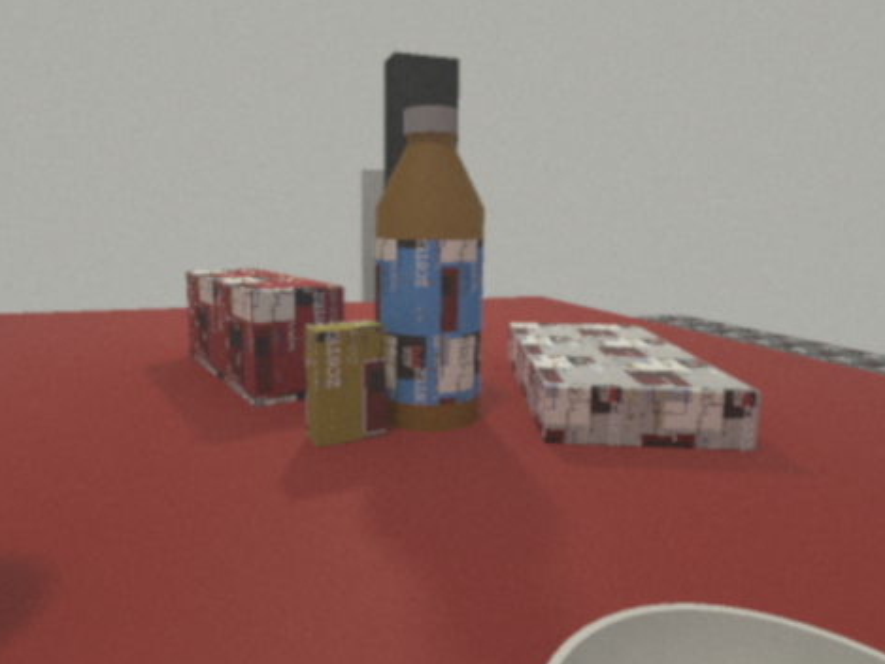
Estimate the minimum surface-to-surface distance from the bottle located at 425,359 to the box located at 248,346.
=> 3.5 cm
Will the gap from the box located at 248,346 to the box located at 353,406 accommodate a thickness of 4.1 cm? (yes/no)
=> yes
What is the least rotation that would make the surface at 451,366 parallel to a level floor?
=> 90 degrees
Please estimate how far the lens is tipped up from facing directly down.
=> 79 degrees
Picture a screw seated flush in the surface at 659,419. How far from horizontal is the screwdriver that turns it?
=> 0 degrees
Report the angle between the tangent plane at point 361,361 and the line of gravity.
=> 0 degrees
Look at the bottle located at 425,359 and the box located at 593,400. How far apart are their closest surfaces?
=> 3.1 cm
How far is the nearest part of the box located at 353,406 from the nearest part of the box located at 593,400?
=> 8.1 cm
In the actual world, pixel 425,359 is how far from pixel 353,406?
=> 4.5 cm
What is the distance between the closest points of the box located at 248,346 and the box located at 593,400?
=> 11.6 cm
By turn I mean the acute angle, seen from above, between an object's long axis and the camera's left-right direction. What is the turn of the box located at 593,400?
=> 89 degrees
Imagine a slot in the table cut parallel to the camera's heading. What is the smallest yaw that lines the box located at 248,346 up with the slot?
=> 38 degrees
